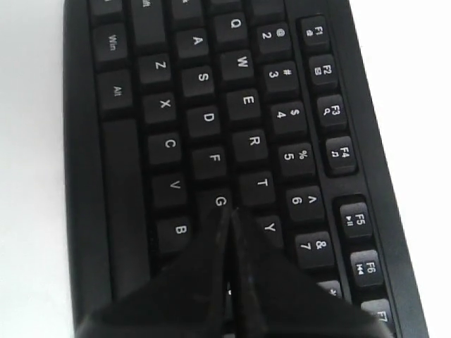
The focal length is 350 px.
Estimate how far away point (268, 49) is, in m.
0.16
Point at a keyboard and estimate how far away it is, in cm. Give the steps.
Pixel: (206, 105)
Edges: (66, 169), (387, 169)
Size in the image = 387 − 66 = 321 px
True size ≈ 14.3 cm
Depth = focal length × true size / size in the image = 350 × 14.3 / 321 = 15.6 cm
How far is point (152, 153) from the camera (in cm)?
15.3
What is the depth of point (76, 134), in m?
0.16
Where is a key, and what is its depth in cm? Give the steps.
Pixel: (313, 246)
Edges: (297, 253), (333, 248)
Size in the image = √((333 − 297)² + (253 − 248)²) = 36 px
True size ≈ 1.5 cm
Depth = focal length × true size / size in the image = 350 × 1.5 / 36 = 14.6 cm
